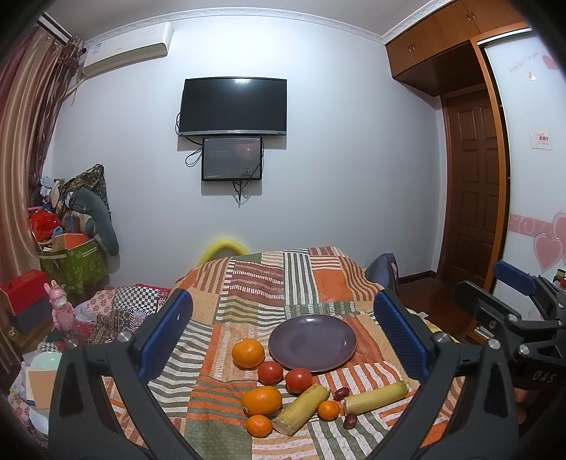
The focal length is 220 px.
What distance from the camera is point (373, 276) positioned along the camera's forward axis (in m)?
1.551

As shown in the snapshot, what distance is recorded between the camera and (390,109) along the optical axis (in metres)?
1.544

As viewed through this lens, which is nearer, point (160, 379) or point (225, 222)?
point (160, 379)

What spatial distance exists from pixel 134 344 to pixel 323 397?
0.325 m

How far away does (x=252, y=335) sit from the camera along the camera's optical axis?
1.561ft

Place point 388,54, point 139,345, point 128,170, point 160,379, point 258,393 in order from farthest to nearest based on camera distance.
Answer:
point 388,54, point 128,170, point 160,379, point 258,393, point 139,345

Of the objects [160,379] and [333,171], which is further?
[333,171]

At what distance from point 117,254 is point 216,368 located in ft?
4.851

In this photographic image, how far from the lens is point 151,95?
1.142 meters

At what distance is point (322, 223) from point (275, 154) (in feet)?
1.973

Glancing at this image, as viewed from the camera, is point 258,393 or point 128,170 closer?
point 258,393

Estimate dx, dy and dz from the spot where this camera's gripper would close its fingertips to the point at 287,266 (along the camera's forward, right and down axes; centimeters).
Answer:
(66.3, 1.2, 10.7)

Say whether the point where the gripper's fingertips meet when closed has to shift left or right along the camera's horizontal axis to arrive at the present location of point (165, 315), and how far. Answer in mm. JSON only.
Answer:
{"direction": "left", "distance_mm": 55}

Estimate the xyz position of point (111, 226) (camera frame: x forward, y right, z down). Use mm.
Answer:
(1196, -1232, -13)

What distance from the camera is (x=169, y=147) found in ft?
4.149

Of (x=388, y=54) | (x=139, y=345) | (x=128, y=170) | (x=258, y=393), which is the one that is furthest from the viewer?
(x=388, y=54)

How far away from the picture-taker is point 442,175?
5.836ft

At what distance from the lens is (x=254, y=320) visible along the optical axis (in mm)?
537

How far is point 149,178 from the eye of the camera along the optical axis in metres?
1.269

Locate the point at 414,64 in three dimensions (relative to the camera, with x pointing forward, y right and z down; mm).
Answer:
(1170, 1083, -1364)

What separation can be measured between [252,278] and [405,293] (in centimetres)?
168.4

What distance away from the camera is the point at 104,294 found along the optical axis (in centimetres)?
73.6

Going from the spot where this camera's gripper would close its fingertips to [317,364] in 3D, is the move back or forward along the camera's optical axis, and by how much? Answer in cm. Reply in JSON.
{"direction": "forward", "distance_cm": 23.3}

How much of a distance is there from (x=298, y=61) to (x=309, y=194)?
3.541 feet

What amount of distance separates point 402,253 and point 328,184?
1.018m

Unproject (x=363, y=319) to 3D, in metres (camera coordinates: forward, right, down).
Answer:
(0.509, 0.208, 0.239)

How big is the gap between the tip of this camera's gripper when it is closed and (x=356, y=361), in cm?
35.3
